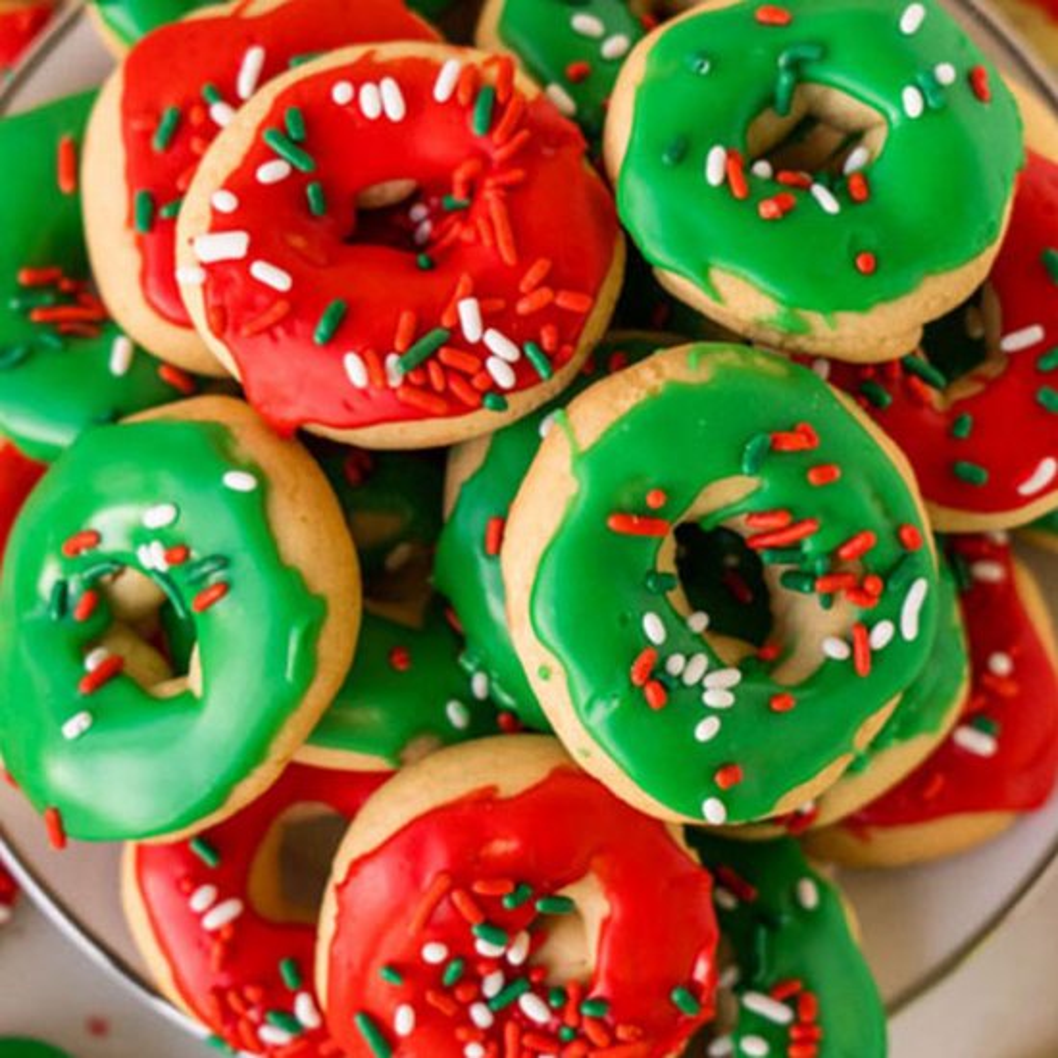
The camera sees the donut cookie near column 643, row 618 at a depth of 289 millimeters.
From the image, the width of the donut cookie near column 643, row 618 is estimated at 60 millimeters.
The breadth of the red frosted donut near column 404, row 264 is about 55 millimeters.
The red frosted donut near column 404, row 264 appears at a camera distance of 294 millimeters.
The distance separating the donut cookie near column 643, row 618 and the red frosted donut near column 404, row 264 is roughly 54 millimeters.
